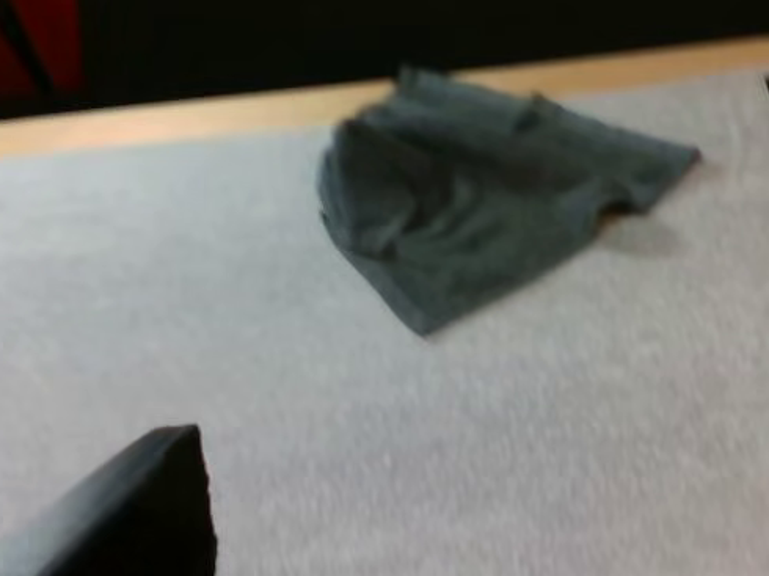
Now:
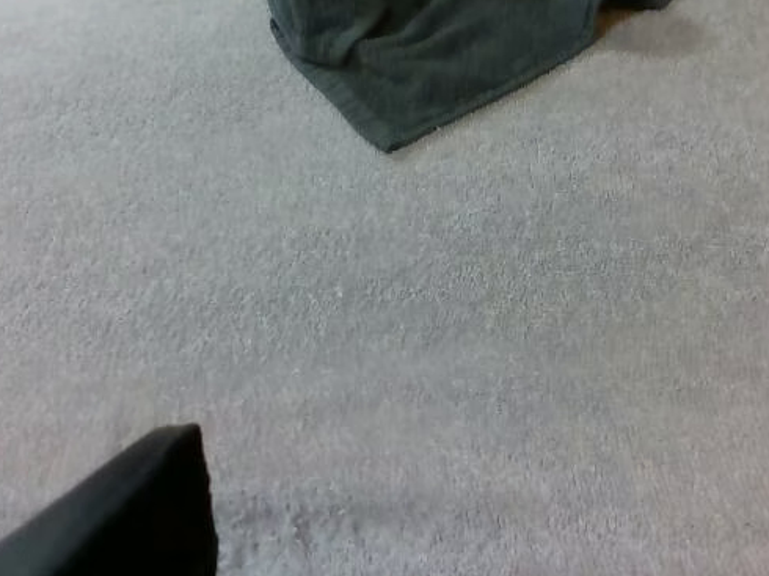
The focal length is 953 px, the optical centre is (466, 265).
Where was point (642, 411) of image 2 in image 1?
[635, 574]
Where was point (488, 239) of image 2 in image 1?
[509, 418]
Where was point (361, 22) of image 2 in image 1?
[398, 219]
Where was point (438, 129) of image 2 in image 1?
[464, 317]
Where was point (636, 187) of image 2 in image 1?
[628, 376]
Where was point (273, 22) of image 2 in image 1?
[323, 214]
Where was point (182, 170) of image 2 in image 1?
[250, 346]
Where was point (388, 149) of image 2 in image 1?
[423, 333]
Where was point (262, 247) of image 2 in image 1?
[321, 419]
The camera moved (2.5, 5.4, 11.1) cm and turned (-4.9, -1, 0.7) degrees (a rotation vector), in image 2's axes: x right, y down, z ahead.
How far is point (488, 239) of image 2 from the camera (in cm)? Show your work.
Same point in image 1: (509, 418)
Lens distortion: small
With the camera's turn undone = (509, 418) rotated by (4.9, 1, -0.7) degrees = (527, 335)
Disparity in y = 335 - 239 = 96 px
Pixels from centre = 335 - 265 = 70 px
Depth = (focal length * move down - pixels from centre * move ahead) / disparity = (953 * 5.4 - 70 * 11.1) / 96 = (5146.2 - 777) / 96 = 4369.2 / 96 = 45.5 cm
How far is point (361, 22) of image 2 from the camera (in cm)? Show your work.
Same point in image 1: (398, 219)
Lens distortion: small
With the camera's turn undone = (398, 219) rotated by (4.9, 1, -0.7) degrees = (413, 138)
Disparity in y = 138 - 22 = 116 px
Pixels from centre = 138 - 265 = -127 px
Depth = (focal length * move down - pixels from centre * move ahead) / disparity = (953 * 5.4 - (-127) * 11.1) / 116 = (5146.2 - (-1409.7)) / 116 = 6555.9 / 116 = 56.5 cm
